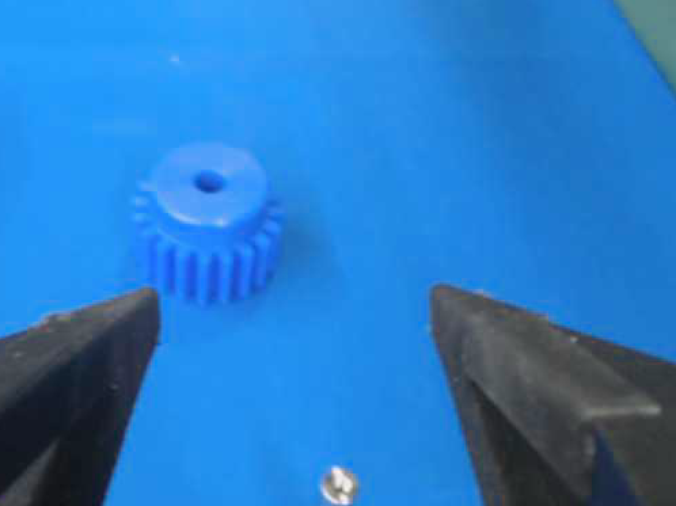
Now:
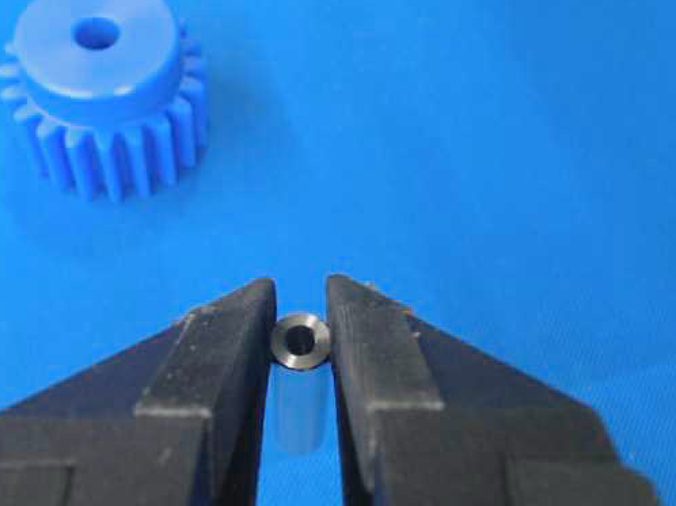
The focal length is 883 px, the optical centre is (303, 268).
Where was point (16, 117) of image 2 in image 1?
[143, 235]
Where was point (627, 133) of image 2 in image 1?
[602, 301]
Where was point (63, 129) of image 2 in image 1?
[175, 247]
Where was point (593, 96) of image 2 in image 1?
[578, 271]
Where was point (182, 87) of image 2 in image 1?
[264, 226]
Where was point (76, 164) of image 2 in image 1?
[180, 274]
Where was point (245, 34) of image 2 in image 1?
[312, 196]
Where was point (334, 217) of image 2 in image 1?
[367, 337]
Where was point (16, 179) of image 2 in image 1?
[130, 281]
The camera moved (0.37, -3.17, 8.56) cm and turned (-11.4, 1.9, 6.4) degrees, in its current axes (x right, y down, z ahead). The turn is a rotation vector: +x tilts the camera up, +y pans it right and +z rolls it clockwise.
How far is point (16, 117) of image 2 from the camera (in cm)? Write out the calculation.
Match in image 1: (143, 235)
Lens distortion: small
Corrected for the turn = (143, 235) rotated by (11.4, -1.9, -6.4) degrees = (95, 75)
Shift in x = 95 − 16 = 79 px
Pixels from centre = 95 − 303 = -208 px
Depth = (focal length × move right − pixels from centre × move ahead) ÷ shift = (883 × 0.37 − (-208) × 8.56) ÷ 79 = (326.71 − (-1780.48)) ÷ 79 = 2107.19 ÷ 79 = 26.7 cm
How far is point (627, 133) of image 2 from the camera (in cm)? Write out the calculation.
Match in image 1: (602, 301)
Lens distortion: small
Corrected for the turn = (602, 301) rotated by (11.4, -1.9, -6.4) degrees = (566, 93)
Shift in x = 566 − 627 = -61 px
Pixels from centre = 566 − 303 = 263 px
Depth = (focal length × move right − pixels from centre × move ahead) ÷ shift = (883 × 0.37 − 263 × 8.56) ÷ (-61) = (326.71 − 2251.28) ÷ (-61) = -1924.57 ÷ (-61) = 31.6 cm
